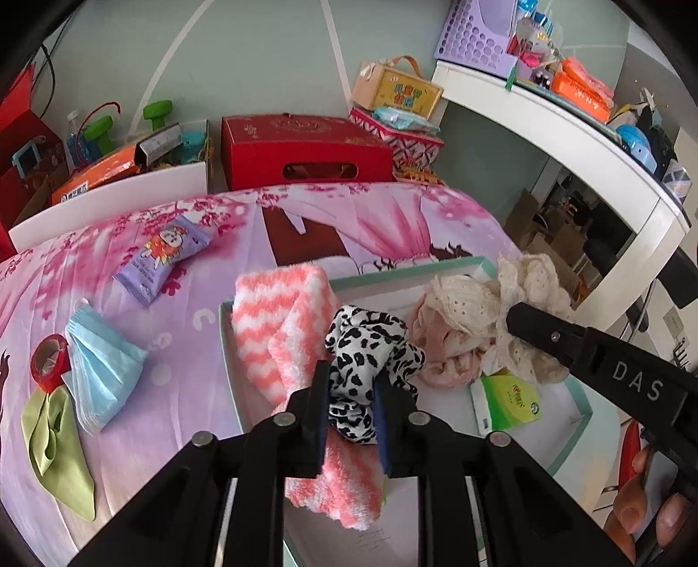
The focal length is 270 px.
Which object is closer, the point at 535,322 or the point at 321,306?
the point at 535,322

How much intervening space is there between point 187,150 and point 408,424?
597 millimetres

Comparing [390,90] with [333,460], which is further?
[390,90]

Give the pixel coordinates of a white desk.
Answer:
(567, 127)

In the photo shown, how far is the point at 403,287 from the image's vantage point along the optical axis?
0.263 metres

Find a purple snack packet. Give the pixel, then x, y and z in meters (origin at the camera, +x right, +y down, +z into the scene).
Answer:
[164,257], at (-0.172, -0.040, 0.207)

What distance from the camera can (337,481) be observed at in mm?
107

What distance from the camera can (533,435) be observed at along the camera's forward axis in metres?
0.185

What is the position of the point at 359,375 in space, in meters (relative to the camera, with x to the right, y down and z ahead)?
(0.005, 0.030, 0.105)

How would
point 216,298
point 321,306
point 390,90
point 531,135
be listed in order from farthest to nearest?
point 390,90 → point 531,135 → point 216,298 → point 321,306

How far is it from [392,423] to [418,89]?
77.0cm

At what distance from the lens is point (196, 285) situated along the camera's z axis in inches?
8.76

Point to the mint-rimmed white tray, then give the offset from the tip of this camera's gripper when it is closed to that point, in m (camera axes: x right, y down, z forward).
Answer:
(415, 268), offset (0.066, -0.065, 0.124)

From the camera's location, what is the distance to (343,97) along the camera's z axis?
1.903ft

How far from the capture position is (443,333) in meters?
0.186

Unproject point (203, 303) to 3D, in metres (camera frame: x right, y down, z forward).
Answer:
(-0.128, 0.003, 0.213)

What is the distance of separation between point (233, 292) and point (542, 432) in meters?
0.329

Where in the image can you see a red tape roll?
(48, 362)

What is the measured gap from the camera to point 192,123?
45.6 cm

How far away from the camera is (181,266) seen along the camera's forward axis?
9.12 inches

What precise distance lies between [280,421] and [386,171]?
55.7 centimetres

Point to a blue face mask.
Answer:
(105, 362)

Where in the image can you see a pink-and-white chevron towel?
(279, 323)
